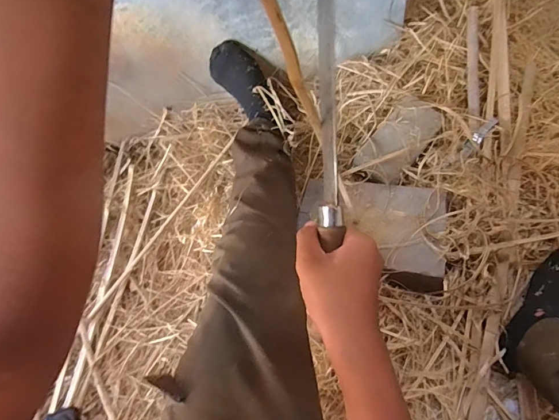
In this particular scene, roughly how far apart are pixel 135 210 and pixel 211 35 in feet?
1.383

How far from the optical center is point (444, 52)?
2.633 ft

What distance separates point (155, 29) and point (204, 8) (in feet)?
0.340

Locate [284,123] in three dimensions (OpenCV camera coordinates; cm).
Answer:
(1.5, -18.1, 79.0)

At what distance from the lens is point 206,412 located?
1.303ft

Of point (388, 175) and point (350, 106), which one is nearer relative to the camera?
point (388, 175)

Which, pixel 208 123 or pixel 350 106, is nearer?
pixel 350 106

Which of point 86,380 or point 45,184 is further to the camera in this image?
point 86,380

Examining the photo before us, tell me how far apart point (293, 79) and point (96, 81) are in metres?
0.170

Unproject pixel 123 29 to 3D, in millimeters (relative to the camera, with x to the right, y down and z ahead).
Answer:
(-286, -338, 747)

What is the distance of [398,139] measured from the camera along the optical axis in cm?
75.3

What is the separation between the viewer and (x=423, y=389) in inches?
23.67

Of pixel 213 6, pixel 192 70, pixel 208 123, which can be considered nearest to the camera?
pixel 213 6

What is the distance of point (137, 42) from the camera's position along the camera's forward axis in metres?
0.772

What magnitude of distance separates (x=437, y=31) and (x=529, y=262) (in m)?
0.539

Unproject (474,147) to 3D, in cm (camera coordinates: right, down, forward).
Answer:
(38.7, -12.5, 69.6)

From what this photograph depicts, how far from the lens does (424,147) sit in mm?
749

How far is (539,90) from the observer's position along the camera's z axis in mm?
728

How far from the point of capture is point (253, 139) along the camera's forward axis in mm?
758

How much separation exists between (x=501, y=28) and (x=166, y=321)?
927mm

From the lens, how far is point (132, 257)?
860 millimetres

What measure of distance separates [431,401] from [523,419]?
0.492 feet

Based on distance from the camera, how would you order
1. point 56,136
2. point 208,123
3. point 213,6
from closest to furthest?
point 56,136, point 213,6, point 208,123
